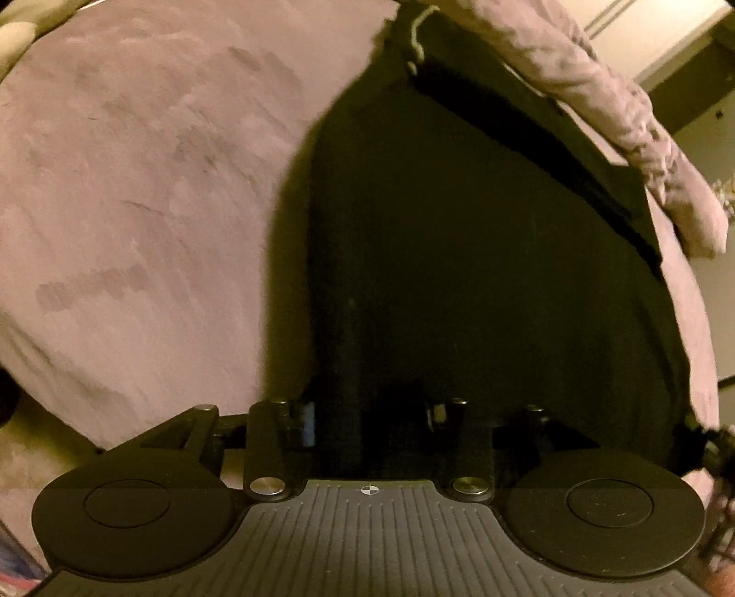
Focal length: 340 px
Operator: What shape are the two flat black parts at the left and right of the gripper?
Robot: They are rounded, roughly oval discs.
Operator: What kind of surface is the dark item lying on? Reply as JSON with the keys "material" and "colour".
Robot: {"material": "soft fabric", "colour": "dusty pink"}
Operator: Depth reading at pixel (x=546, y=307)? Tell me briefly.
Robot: 218 millimetres.
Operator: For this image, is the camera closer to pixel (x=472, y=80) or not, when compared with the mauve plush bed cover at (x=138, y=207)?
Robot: No.
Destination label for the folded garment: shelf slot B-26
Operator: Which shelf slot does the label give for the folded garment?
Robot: The label gives shelf slot B-26.
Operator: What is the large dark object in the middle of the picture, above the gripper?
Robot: a piece of black fabric
